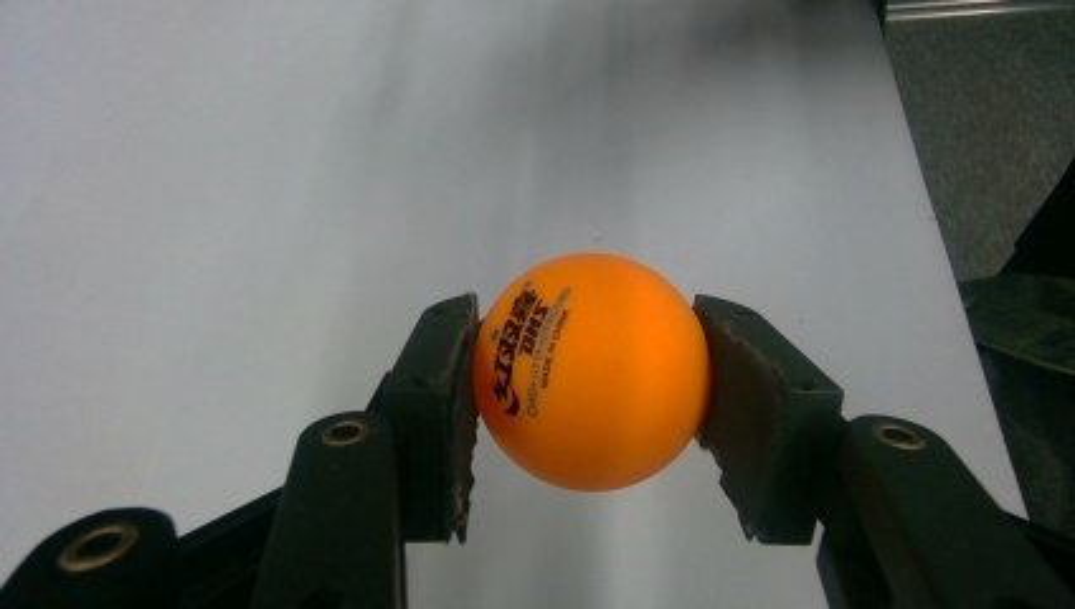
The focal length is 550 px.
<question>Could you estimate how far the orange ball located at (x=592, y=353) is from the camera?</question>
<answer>It's roughly 7.0 cm from the lens.</answer>
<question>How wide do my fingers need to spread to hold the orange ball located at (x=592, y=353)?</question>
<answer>Roughly 3.4 cm.</answer>
